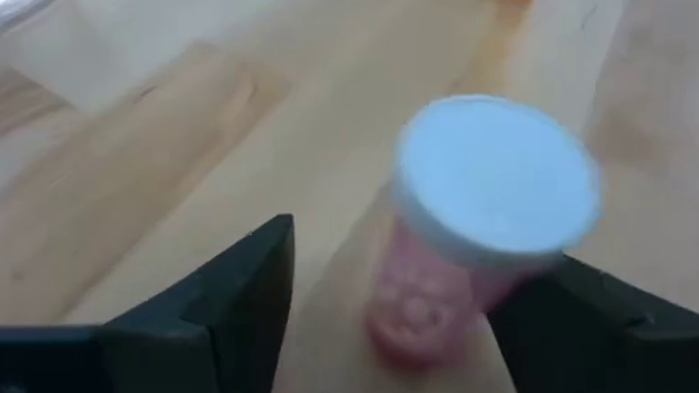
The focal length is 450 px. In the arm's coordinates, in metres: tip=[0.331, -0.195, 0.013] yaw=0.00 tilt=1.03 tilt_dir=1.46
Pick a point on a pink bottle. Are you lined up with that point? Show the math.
Pink bottle: at (472, 235)
Going straight down, the gripper lands at: (385, 234)
Error right in the image ≈ -0.001 m
Error up in the image ≈ -0.025 m
Image right, in the arm's axes = (cos(yaw), sin(yaw)) = (cos(0.00), sin(0.00)) = (1.000, 0.000)
Image up, in the arm's axes = (-sin(yaw), cos(yaw)) = (0.000, 1.000)
Move = error right × image right + error up × image up = -0.001 × (1.000, 0.000) + (-0.025) × (0.000, 1.000) = (-0.001, -0.025) m
Target = tip + move = (0.331, -0.195) + (-0.001, -0.025) = (0.330, -0.220) m
Distance to move = √((-0.001)² + (-0.025)²) = 0.025 m
Lined up (within 0.02 m)? 0.025 ≥ 0.02, so no
